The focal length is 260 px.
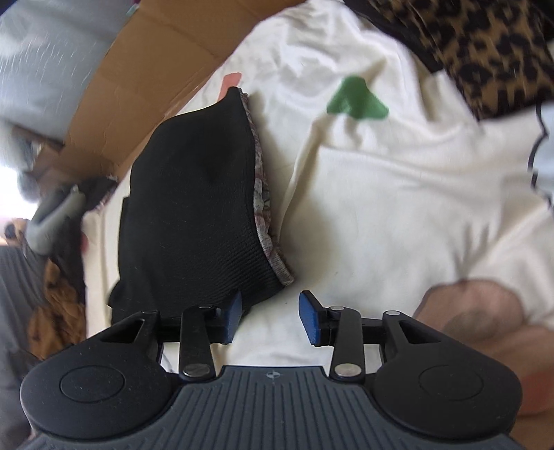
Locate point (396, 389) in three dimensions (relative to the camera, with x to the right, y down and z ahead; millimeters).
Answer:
(28, 36, 48)

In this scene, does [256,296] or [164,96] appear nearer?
[256,296]

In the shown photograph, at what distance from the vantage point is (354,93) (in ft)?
0.59

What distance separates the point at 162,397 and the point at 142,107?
0.64 metres

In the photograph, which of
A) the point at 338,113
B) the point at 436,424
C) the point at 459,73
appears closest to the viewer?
the point at 436,424

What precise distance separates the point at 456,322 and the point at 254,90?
0.31 metres

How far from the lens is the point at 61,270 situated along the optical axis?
0.52 metres

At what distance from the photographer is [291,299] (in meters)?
0.18

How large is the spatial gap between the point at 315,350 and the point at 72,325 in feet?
2.28

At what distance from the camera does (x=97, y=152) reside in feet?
2.07

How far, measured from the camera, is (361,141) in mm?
179

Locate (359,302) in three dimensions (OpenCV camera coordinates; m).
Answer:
(0.052, 0.042, 0.153)

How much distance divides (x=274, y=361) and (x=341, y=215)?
0.377 ft

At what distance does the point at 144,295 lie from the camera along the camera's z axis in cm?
29.2

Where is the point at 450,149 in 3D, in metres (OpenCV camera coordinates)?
(0.110, -0.054, 0.129)

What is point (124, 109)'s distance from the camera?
0.50 meters

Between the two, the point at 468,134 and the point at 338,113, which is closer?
the point at 468,134

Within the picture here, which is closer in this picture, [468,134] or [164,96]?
[468,134]

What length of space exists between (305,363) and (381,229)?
0.10m

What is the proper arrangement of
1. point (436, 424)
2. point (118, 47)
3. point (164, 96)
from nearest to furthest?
1. point (436, 424)
2. point (118, 47)
3. point (164, 96)

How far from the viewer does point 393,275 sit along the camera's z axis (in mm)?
144

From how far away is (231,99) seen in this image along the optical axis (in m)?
0.28

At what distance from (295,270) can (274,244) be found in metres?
0.03
